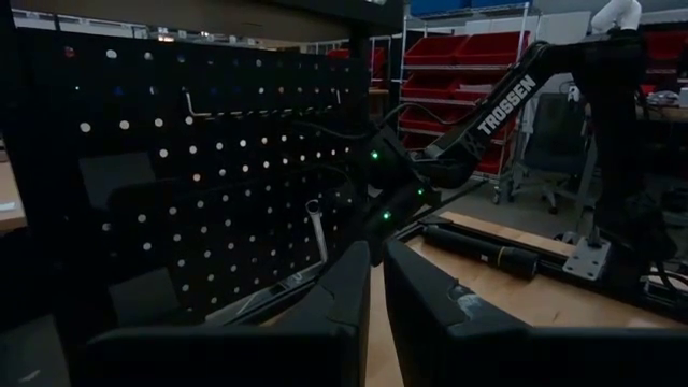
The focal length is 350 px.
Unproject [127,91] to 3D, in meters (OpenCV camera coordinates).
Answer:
(-0.211, -0.101, 0.332)

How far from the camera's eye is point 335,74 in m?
0.526

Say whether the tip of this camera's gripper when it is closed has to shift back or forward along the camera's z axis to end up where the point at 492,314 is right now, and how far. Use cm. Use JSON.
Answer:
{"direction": "back", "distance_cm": 4.7}

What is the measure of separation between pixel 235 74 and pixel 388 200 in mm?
246

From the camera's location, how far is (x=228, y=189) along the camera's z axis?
432mm

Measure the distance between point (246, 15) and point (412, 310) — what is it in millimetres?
386

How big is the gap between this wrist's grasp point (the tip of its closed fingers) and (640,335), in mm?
77

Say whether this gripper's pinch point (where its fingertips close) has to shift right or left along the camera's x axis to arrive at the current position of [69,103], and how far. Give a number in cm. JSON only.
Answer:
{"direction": "left", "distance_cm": 25.3}

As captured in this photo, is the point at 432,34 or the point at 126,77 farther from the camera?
the point at 432,34

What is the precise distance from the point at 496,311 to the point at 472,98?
3.664 m

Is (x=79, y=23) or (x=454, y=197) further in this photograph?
(x=454, y=197)

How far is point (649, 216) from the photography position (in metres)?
0.509

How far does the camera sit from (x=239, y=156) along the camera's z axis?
1.426 ft

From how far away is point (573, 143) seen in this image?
3.078 m

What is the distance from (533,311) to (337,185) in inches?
14.30

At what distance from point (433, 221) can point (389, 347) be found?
1.310 feet

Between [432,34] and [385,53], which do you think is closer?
[432,34]

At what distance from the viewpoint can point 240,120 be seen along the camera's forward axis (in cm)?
42.5

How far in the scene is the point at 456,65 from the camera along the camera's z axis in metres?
3.437

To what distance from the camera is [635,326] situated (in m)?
0.502

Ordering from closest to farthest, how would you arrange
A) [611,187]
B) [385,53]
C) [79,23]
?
[79,23], [611,187], [385,53]

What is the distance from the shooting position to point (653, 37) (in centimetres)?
329.7

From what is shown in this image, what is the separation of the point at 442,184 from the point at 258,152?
0.246 meters

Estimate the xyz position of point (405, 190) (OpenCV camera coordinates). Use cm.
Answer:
(8.0, -0.8, 46.9)

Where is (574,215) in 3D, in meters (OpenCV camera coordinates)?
(2.019, 0.165, 3.047)

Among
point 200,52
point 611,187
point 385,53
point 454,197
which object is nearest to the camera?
point 200,52

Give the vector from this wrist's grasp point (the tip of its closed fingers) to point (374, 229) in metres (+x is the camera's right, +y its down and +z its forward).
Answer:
(0.026, 0.022, 0.334)
